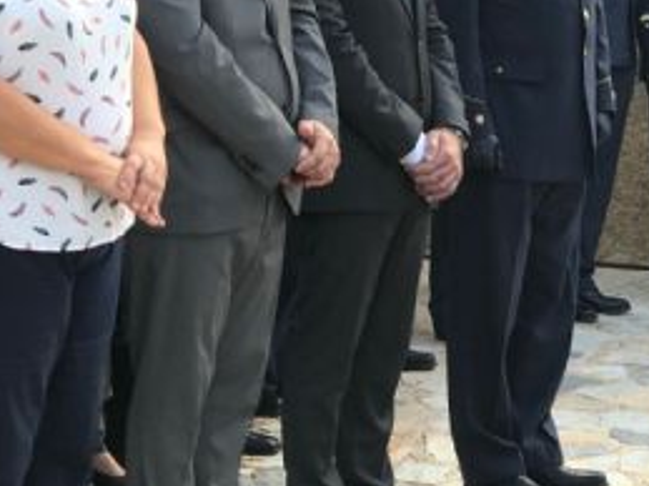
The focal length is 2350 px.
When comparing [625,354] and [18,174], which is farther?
[625,354]

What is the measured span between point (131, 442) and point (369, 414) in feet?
2.91

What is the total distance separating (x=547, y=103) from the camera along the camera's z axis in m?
6.06

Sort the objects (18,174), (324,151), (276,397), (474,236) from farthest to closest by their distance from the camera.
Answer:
(276,397) > (474,236) > (324,151) > (18,174)

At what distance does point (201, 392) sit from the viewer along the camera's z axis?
4979mm

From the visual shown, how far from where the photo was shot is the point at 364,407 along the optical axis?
5.69 metres

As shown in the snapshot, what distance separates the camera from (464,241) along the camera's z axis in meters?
6.13

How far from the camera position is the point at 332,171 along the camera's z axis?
514 cm

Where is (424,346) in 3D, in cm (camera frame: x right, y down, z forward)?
(36, 37, 842)

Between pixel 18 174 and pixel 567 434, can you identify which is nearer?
pixel 18 174

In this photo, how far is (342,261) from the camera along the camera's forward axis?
217 inches

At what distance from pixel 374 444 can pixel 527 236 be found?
0.77m

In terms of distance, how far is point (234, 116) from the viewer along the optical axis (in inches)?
191

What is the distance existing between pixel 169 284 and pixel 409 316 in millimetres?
936

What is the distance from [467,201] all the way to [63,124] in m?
2.10

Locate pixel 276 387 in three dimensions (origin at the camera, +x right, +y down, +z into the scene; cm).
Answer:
(-15, 44, 727)

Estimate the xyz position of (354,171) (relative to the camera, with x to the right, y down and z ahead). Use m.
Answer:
(0.07, -0.17, 5.48)

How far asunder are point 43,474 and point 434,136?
1.55m

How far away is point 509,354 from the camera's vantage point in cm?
632

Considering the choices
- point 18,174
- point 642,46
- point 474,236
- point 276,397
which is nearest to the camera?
point 18,174

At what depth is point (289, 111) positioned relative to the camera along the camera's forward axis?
5.10m

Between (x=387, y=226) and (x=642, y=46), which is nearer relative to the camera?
(x=387, y=226)

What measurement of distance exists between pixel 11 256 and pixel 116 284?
0.32 metres
